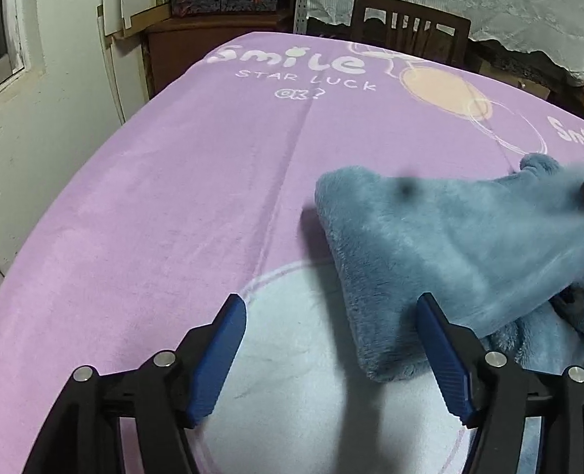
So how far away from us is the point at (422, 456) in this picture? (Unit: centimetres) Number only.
11.3
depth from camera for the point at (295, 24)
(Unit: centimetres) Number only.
93.6
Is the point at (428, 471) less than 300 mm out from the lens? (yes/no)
yes
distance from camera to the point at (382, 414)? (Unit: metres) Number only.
0.129
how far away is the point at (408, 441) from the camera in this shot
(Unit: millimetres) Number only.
119
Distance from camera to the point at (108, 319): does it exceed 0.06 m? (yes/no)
yes
